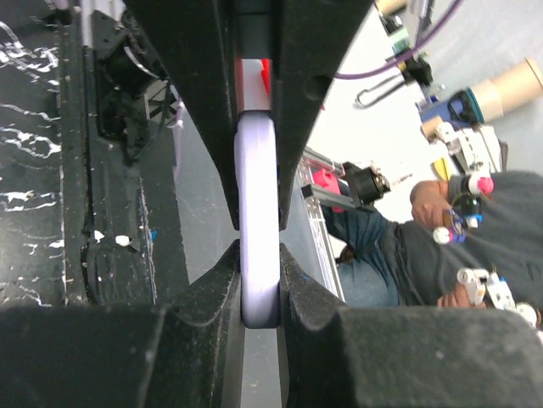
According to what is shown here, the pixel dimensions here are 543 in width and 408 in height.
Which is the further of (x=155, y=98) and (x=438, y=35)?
(x=438, y=35)

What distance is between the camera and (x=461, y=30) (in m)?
2.219

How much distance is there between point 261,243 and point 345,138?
7.762 ft

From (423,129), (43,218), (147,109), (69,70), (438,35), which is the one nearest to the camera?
(43,218)

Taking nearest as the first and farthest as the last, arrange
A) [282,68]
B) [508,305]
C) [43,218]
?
[282,68] → [43,218] → [508,305]

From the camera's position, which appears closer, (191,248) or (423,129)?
(191,248)

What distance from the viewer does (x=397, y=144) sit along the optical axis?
7.067ft

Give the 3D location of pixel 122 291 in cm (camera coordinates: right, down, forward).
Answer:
(-15.5, 9.3, 35.9)

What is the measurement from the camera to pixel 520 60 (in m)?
2.028

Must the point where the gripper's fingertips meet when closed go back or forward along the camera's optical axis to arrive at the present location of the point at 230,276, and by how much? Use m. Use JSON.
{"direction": "back", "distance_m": 0.051}

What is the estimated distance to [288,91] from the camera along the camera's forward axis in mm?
99

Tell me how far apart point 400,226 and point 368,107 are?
4.744 feet

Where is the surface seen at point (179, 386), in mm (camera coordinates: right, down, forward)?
(-12, 25, 46)

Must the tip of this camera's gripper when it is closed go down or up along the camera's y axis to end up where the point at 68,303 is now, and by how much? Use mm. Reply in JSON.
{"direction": "down", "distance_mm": 75}

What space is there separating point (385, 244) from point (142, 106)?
0.832 meters

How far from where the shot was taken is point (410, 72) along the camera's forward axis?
84.19 inches

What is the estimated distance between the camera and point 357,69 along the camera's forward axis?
2321mm

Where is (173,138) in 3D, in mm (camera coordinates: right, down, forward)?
(-139, -103, 501)

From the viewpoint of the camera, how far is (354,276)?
0.972 metres

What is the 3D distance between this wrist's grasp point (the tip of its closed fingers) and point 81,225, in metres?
0.277

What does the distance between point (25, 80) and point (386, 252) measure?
95.7 centimetres

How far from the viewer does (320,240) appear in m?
0.779

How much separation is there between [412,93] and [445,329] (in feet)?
7.961

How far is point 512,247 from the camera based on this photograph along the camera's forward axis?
0.856 meters

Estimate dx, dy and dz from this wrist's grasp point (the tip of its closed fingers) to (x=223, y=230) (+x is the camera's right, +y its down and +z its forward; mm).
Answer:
(-63, 19, 371)

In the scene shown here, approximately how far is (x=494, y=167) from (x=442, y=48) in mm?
959

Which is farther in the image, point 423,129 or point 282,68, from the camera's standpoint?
point 423,129
